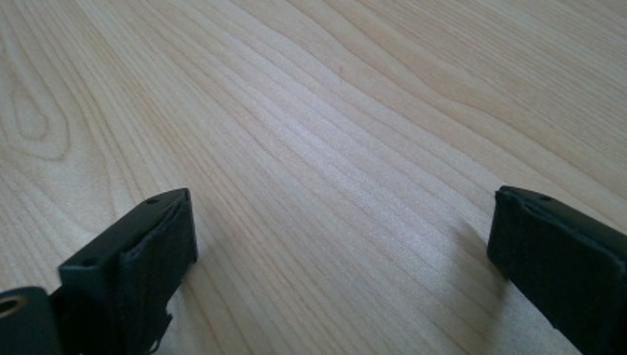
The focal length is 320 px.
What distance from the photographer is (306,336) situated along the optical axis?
8.9cm

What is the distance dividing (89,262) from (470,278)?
9.7cm

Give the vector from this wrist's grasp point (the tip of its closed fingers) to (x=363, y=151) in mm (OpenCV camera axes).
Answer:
(9, -16, 4)

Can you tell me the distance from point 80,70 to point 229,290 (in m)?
0.114

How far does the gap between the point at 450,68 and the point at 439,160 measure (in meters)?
0.047

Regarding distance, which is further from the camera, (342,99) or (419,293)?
(342,99)

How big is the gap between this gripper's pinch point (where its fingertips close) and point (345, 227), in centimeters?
1.3

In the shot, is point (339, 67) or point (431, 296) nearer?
point (431, 296)

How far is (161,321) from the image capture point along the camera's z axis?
7.0cm

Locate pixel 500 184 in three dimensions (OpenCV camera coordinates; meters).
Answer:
(0.065, 0.002, 0.111)

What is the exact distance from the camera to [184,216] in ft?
0.253

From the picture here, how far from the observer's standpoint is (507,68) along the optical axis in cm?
13.7

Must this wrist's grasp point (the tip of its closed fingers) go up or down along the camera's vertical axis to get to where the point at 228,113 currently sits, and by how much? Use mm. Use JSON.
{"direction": "up", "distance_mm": 31}

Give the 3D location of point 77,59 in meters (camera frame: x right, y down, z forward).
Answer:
(-0.100, -0.050, 0.136)

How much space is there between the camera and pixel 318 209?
0.106 meters

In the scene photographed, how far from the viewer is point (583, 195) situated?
0.109 metres

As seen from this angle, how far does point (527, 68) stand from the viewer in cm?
13.7

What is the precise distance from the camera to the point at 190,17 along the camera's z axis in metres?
0.150

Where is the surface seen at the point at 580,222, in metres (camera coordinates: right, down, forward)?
(0.055, 0.009, 0.065)

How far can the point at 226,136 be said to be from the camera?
0.119 metres

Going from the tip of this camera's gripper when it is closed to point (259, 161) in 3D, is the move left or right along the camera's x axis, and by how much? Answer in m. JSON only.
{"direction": "left", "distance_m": 0.028}

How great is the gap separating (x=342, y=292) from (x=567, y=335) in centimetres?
5.2

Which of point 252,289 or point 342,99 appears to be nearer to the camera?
point 252,289

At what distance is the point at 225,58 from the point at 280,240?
8.4 centimetres
